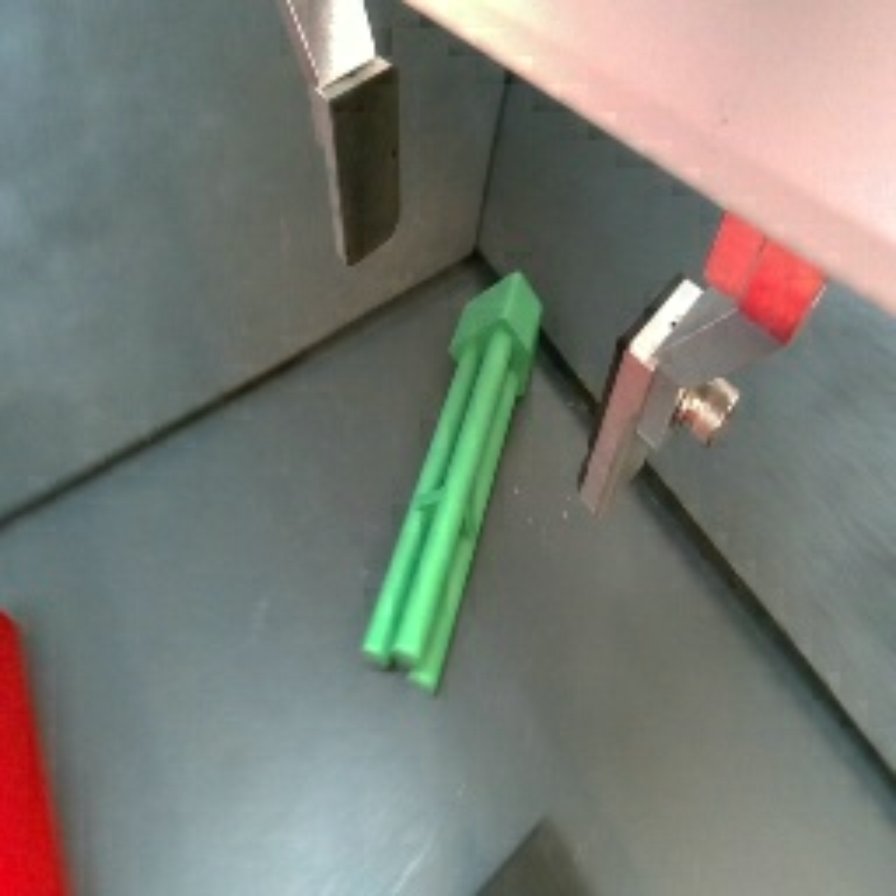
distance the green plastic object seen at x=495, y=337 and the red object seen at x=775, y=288 18 cm
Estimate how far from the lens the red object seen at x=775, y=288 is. 8 cm
